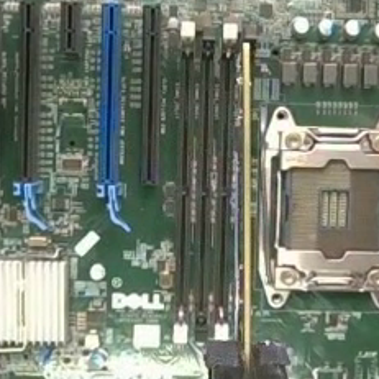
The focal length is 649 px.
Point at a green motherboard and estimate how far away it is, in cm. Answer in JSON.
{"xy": [82, 174], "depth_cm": 33.2}
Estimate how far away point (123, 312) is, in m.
0.335
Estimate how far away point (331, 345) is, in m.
0.340
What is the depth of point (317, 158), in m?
0.330
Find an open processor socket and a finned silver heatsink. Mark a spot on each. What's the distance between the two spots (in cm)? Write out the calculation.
Open processor socket: at (333, 212), depth ≈ 33.4 cm
Finned silver heatsink: at (20, 302), depth ≈ 32.7 cm
Difference across the image ≈ 16.6 cm
Depth difference = 33.4 − 32.7 = 0.7 cm
Straight-line distance = √(difference across the image² + depth difference²) = √(16.6² + 0.7²) = 16.6 cm
